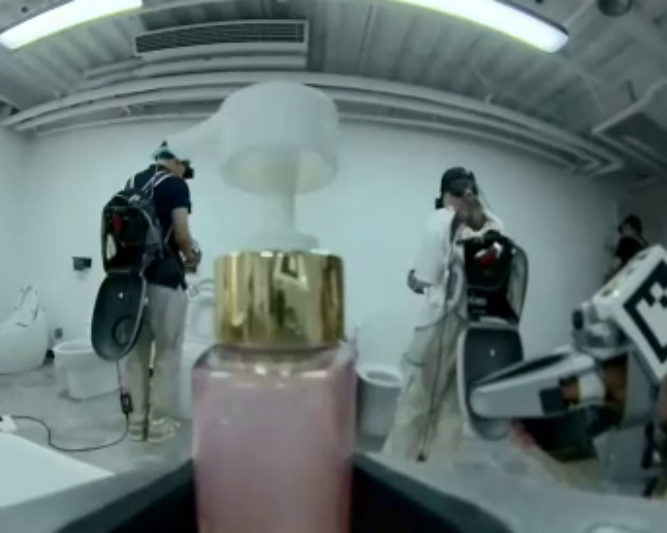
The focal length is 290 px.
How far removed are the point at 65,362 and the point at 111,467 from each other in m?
0.975

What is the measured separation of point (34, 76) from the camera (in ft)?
5.565

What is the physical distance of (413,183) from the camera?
106.26 inches

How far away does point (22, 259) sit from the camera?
206.7 cm

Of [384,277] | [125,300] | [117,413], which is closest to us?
[125,300]

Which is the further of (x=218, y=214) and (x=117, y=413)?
(x=218, y=214)

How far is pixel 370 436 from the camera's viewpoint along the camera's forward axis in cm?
185.7

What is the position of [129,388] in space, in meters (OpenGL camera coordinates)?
(-1.119, -0.666, -1.273)

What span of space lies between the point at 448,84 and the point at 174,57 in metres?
2.333

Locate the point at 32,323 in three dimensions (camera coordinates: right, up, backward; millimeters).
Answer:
(-2620, -426, -1693)

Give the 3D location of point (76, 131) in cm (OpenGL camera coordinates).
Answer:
(-257.6, 156.6, -225.7)

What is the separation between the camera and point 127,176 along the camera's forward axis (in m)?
2.329

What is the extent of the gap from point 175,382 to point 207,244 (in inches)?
52.27

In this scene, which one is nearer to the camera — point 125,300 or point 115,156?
point 125,300

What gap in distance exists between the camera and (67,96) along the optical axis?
73.91 inches

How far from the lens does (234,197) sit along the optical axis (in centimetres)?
246.7

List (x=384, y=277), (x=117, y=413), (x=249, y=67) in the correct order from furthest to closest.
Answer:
(x=384, y=277) > (x=249, y=67) > (x=117, y=413)

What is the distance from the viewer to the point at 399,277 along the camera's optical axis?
8.655 feet

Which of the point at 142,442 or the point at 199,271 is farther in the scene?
the point at 199,271

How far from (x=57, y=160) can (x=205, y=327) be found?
8.251 ft

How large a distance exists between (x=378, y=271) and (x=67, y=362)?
8.491ft

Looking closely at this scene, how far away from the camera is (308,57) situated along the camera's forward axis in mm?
2301

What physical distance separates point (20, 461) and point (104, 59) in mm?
3083
